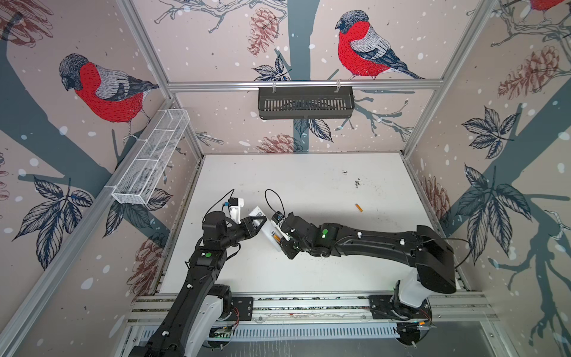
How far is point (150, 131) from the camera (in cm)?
83.1
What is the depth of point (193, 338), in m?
0.502
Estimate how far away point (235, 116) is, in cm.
112.1
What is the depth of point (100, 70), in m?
0.664
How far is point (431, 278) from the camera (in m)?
0.440
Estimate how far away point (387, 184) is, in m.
1.102
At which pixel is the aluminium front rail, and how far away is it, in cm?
(301, 307), 75.9 cm
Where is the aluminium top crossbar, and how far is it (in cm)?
(335, 85), 94.2 cm
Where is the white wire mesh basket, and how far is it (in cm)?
(153, 152), 82.7 cm
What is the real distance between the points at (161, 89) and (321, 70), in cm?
71.2
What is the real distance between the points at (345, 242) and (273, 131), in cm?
80.7
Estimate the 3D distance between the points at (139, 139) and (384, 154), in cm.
118.3
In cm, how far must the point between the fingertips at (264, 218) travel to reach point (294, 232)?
23.0
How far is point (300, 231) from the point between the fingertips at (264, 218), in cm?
23.6
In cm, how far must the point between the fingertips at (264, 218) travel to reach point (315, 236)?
24.5
